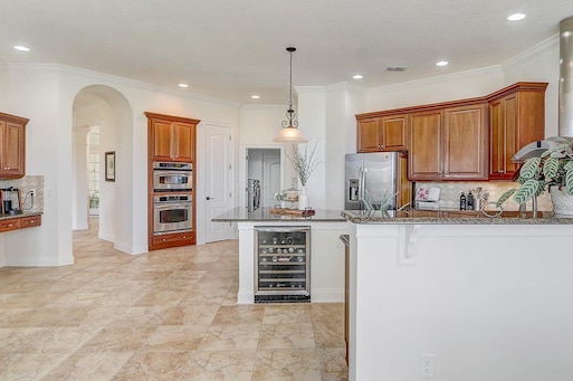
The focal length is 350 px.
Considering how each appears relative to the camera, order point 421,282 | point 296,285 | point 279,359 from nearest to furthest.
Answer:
point 421,282, point 279,359, point 296,285

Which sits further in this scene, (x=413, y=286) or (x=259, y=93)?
(x=259, y=93)

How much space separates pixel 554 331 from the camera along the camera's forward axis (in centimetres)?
185

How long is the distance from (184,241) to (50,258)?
2.04 m

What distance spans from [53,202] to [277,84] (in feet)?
12.3

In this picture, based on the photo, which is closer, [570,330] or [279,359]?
[570,330]

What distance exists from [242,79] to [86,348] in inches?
162

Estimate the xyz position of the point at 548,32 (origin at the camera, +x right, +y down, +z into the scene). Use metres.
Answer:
(2.67, -1.60, 3.41)

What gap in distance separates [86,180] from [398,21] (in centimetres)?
849

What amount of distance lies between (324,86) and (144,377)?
15.5 feet

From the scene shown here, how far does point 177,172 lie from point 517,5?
553cm

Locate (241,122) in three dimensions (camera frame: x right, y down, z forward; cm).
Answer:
(-95, -148, 772)

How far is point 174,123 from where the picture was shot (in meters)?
6.47

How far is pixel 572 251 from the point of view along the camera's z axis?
1836mm

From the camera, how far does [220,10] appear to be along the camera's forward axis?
322cm

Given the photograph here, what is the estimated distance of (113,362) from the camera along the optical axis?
2660 mm

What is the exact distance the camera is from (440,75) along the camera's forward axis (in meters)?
5.04

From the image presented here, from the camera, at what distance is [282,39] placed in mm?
3873

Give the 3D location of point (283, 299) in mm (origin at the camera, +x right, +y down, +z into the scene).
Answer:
(-27, 1183, 3858)

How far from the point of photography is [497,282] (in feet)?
6.07

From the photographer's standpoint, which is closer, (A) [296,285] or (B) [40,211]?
(A) [296,285]

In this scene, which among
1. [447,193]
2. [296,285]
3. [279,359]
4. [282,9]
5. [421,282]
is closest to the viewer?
[421,282]

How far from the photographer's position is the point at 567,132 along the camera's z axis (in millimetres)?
3012
